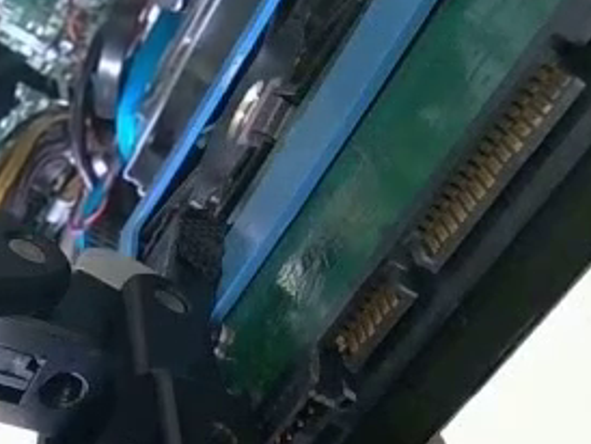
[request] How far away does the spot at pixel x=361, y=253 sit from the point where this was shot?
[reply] approx. 10.7 cm
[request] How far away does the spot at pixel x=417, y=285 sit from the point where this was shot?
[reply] approx. 10.0 cm
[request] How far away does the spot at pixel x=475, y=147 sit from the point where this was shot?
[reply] approx. 9.8 cm
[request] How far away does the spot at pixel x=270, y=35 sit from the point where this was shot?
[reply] approx. 16.9 cm
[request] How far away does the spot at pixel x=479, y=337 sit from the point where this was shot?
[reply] approx. 9.8 cm
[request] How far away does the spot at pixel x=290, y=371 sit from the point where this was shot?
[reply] approx. 10.8 cm
